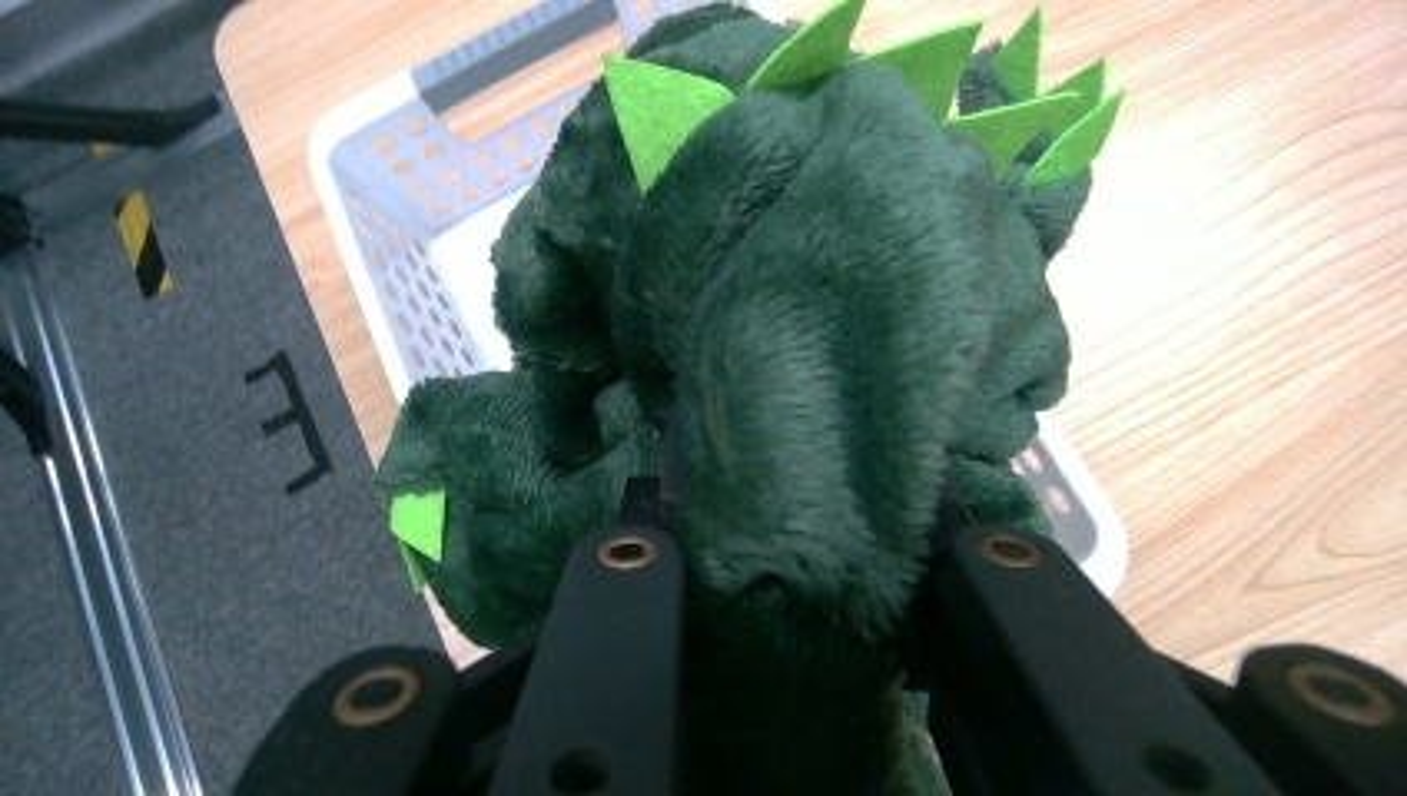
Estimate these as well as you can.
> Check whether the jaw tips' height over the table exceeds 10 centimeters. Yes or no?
yes
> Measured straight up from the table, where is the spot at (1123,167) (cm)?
0.0
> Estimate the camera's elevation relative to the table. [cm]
28.7
